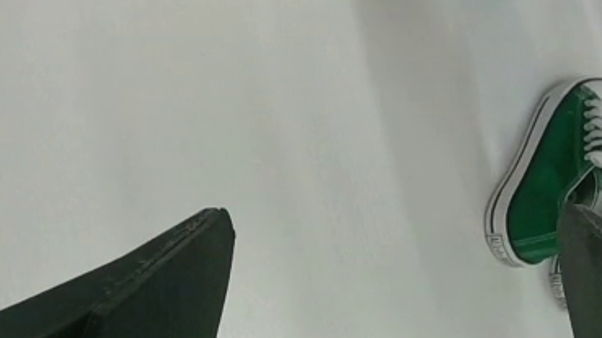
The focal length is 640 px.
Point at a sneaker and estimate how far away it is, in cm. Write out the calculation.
Pixel: (566, 160)
Endpoints: (518, 152), (600, 193)
Size in pixels = sqrt((600 - 518)^2 + (193 - 152)^2) = 92 px
Real size: about 8.2 cm
Depth = focal length * real size / size in pixels = 640 * 8.2 / 92 = 57.0 cm
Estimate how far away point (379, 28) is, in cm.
53.1
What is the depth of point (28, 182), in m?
0.337
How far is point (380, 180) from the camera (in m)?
0.493
